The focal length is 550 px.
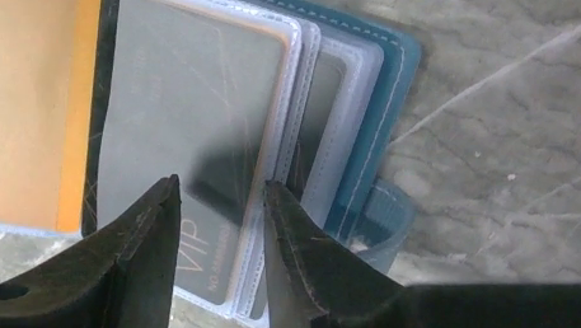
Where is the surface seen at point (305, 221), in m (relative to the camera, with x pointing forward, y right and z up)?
(0.111, 0.003, -0.011)

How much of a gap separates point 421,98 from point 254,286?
0.07 meters

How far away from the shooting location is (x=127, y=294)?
0.08 metres

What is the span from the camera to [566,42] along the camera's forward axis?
13.4 cm

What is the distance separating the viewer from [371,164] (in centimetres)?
15.5

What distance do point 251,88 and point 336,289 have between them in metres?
0.07

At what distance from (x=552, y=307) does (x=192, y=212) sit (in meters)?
0.13

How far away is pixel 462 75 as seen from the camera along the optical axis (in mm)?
144

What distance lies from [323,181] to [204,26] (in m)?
0.05

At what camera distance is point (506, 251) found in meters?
0.16

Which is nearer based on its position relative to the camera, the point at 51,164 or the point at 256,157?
the point at 256,157

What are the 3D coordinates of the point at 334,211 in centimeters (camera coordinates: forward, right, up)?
(16.0, 1.2, -1.3)

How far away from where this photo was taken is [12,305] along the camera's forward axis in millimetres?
65

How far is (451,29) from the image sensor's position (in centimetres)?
14.0

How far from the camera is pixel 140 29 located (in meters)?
0.14

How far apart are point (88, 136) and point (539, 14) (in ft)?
0.41

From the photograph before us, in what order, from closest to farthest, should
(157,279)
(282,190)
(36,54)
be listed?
(157,279) < (282,190) < (36,54)

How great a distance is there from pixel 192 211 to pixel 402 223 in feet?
0.20

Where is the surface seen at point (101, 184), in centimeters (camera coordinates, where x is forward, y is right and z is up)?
(16.5, -5.8, -0.6)

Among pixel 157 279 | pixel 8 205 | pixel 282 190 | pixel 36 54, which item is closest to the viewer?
pixel 157 279

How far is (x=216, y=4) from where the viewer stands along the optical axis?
0.13 m

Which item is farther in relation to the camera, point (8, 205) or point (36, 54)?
point (8, 205)

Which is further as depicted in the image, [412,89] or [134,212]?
[412,89]
